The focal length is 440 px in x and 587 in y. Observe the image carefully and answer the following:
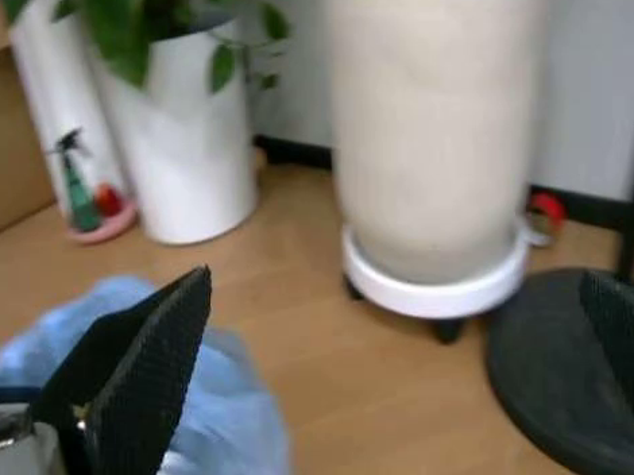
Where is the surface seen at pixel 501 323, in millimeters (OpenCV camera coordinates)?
(351, 122, 803)

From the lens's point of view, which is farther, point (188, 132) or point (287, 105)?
point (287, 105)

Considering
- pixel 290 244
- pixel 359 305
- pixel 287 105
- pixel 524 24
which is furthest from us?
pixel 287 105

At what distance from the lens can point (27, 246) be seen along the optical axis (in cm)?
141.4

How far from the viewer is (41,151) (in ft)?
4.984

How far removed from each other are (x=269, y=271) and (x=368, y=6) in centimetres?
59.7

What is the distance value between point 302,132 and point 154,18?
58.2 centimetres

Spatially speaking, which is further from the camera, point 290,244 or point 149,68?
point 290,244

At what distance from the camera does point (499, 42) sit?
0.647m

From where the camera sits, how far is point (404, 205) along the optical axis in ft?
2.485

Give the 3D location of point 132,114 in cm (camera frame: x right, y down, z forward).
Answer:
(-46.0, -23.1, 115.0)

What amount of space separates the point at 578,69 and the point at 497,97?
474 mm

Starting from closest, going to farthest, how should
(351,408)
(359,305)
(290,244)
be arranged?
1. (351,408)
2. (359,305)
3. (290,244)

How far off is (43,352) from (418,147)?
555mm

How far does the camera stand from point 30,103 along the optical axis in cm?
147.4

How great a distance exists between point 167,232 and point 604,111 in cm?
114.9

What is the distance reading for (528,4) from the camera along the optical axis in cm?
64.6

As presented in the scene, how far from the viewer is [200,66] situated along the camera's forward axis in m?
1.117

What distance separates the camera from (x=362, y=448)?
709 mm

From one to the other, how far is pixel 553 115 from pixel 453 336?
0.537 metres

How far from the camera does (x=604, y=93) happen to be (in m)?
0.975

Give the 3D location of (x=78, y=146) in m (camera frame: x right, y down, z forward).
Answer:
(-0.689, -0.196, 1.335)

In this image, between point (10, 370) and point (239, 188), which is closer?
point (10, 370)
